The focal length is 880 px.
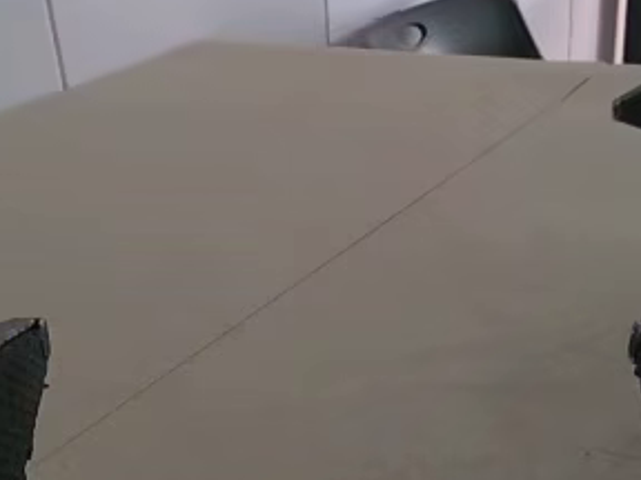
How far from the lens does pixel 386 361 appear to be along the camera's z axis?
326 millimetres

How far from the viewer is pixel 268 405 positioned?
0.307 meters

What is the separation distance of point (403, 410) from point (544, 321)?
77 millimetres

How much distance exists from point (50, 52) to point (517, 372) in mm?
565

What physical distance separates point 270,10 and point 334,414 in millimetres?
711

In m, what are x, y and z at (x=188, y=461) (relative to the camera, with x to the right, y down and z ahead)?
(-0.043, 0.073, 0.282)

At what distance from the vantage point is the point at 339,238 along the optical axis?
43.8cm

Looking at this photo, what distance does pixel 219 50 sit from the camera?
89.9 centimetres

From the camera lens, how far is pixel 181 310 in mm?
381

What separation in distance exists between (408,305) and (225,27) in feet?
1.954

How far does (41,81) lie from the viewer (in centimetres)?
74.0

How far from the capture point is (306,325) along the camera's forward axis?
1.173ft

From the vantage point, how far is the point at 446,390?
0.997 feet

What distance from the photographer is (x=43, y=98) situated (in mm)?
753

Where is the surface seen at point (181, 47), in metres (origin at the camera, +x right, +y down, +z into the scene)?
(-0.136, -0.187, 0.856)

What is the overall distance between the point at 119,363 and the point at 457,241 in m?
0.168

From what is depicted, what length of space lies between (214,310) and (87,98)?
0.462 m

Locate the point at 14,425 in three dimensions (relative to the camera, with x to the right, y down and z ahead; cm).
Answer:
(-3.2, 2.0, 9.0)
